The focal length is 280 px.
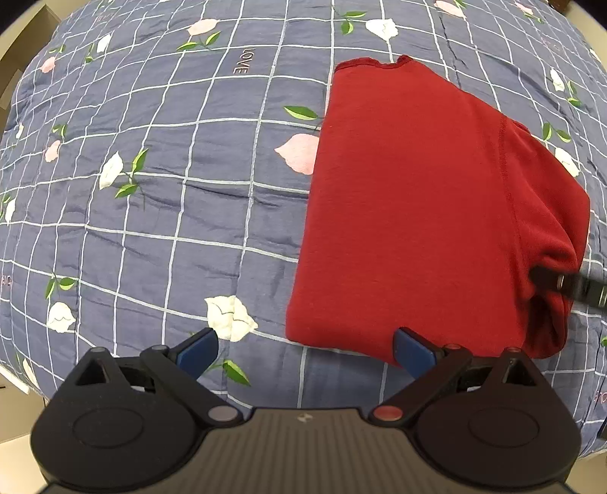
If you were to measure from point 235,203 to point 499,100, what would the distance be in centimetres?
33.7

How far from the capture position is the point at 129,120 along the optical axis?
281 mm

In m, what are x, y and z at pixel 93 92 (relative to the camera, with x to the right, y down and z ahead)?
(-0.353, -0.283, 0.303)

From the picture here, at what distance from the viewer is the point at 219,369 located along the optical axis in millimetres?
233

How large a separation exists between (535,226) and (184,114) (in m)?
0.375

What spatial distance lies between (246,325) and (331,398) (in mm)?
97

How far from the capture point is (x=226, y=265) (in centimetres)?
24.6

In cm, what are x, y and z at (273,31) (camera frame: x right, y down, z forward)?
(-4.3, -31.0, 28.3)

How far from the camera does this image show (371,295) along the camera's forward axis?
190 millimetres

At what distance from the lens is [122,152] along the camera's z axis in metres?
0.272

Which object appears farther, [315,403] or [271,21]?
[271,21]

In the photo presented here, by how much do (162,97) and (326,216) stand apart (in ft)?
0.911

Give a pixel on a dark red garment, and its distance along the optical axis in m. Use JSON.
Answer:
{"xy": [417, 213], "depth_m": 0.194}

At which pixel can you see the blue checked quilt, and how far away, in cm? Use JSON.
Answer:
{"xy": [170, 171], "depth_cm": 26.1}

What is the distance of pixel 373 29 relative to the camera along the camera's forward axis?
0.267 metres

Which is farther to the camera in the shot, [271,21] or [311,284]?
[271,21]

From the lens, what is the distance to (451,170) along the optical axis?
0.637 ft

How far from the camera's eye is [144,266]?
0.828ft

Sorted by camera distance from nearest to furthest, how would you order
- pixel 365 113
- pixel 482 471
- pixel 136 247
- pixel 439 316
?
pixel 482 471 < pixel 439 316 < pixel 365 113 < pixel 136 247
